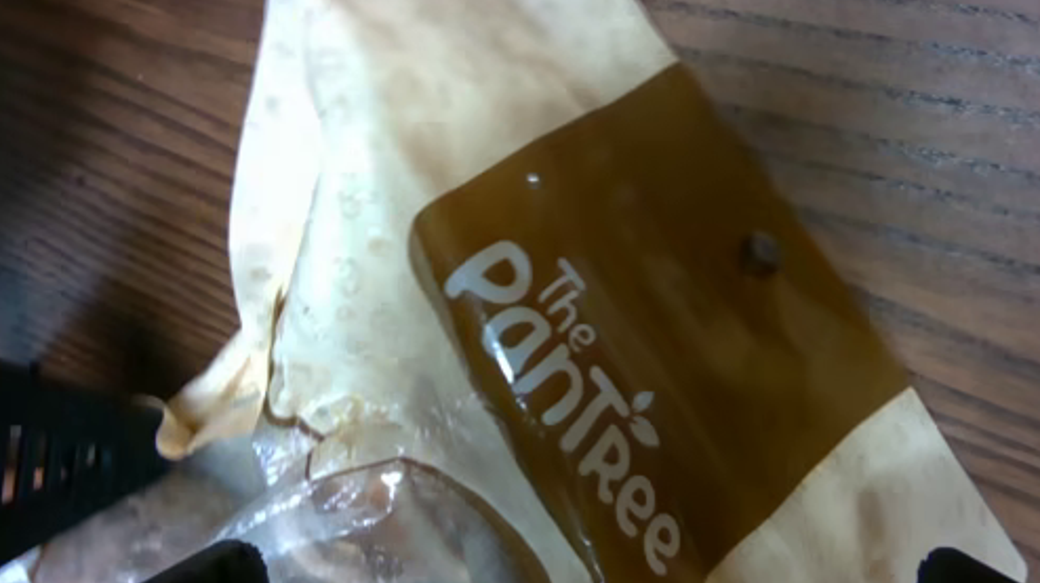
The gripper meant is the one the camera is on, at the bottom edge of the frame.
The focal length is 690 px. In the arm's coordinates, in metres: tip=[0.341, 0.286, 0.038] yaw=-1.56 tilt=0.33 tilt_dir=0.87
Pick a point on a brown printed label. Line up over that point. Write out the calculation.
Brown printed label: at (681, 365)
Where the gripper would land: (600, 563)
Gap right in the image ~ 0.007 m
Gap up in the image ~ 0.025 m
Image right, in the arm's axes = (cos(yaw), sin(yaw)) = (cos(-1.56), sin(-1.56)) = (0.011, -1.000)
Image up, in the arm's axes = (-sin(yaw), cos(yaw)) = (1.000, 0.011)
Move = gap right * image right + gap up * image up = 0.007 * (0.011, -1.000) + 0.025 * (1.000, 0.011) = (0.025, -0.007) m
Target = tip + move = (0.341, 0.286) + (0.025, -0.007) = (0.366, 0.279) m
Length of the move = sqrt(0.025**2 + (-0.007)**2) = 0.026 m
Lined up already (within 0.02 m)? 0.026 >= 0.02, so no
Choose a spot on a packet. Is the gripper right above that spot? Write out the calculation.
Packet: at (561, 346)
Where the gripper would land: (600, 563)
Gap right in the image ~ -0.008 m
Gap up in the image ~ 0.031 m
Image right, in the arm's axes = (cos(yaw), sin(yaw)) = (cos(-1.56), sin(-1.56)) = (0.011, -1.000)
Image up, in the arm's axes = (-sin(yaw), cos(yaw)) = (1.000, 0.011)
Move = gap right * image right + gap up * image up = -0.008 * (0.011, -1.000) + 0.031 * (1.000, 0.011) = (0.031, 0.008) m
Target = tip + move = (0.341, 0.286) + (0.031, 0.008) = (0.372, 0.294) m
Length of the move = sqrt(0.031**2 + 0.008**2) = 0.032 m
Lined up (within 0.02 m)? 0.032 >= 0.02, so no
